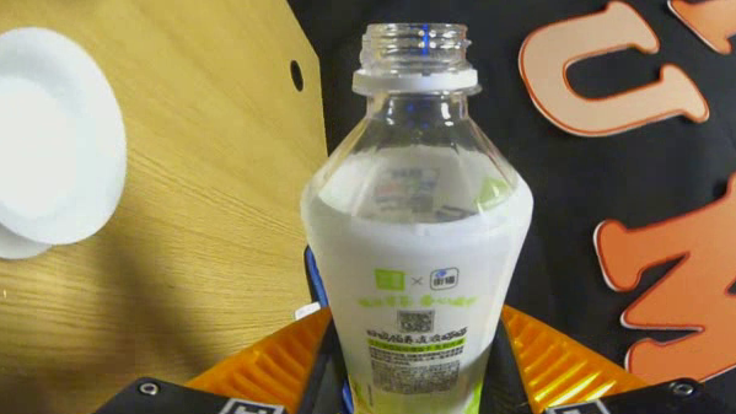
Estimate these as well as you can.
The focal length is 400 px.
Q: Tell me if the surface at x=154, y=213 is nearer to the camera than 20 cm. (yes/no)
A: no
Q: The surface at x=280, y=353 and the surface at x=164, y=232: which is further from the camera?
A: the surface at x=164, y=232
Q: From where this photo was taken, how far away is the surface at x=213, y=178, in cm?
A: 33.2 cm
